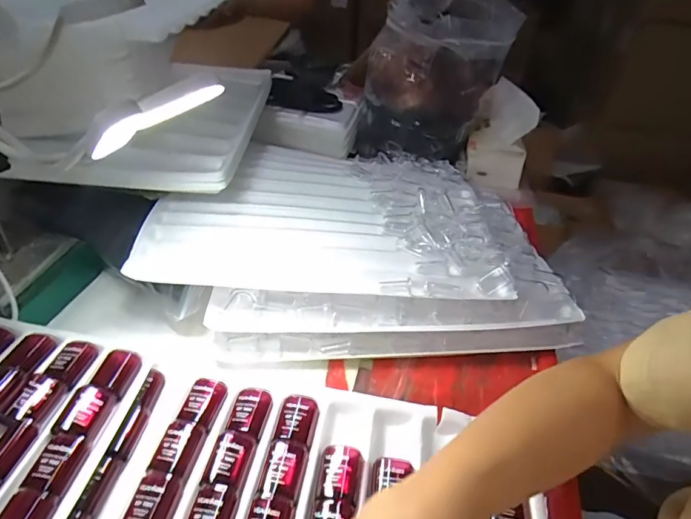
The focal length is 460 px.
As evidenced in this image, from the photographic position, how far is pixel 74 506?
33.9 centimetres

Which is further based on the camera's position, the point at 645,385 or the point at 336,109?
the point at 336,109

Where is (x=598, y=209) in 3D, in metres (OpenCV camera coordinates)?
(0.811, -0.160, 1.489)

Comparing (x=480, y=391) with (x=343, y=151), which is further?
(x=343, y=151)

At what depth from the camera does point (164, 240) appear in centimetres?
49.3

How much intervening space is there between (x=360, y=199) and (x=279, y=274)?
0.560 ft

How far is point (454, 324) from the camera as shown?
490 mm

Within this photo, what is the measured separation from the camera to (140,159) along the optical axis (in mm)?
522

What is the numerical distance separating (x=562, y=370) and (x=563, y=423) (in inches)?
1.91

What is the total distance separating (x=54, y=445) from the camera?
351 millimetres

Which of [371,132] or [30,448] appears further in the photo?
[371,132]

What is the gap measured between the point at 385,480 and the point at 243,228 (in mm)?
300

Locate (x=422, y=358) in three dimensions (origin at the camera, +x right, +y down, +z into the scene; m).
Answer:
(0.081, 0.104, 0.490)

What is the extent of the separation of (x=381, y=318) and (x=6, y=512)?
336 millimetres

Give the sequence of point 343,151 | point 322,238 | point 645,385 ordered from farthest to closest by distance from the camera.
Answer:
1. point 343,151
2. point 322,238
3. point 645,385

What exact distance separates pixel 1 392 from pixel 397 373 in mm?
350

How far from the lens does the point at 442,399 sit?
46.1cm

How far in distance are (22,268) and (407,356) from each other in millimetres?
426

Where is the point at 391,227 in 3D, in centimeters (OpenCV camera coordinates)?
(5.3, -3.7, 53.3)

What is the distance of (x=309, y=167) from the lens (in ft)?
2.114

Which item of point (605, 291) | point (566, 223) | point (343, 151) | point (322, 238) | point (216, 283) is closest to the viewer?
point (216, 283)

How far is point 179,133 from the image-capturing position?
0.567 m

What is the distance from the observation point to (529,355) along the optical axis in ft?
1.635
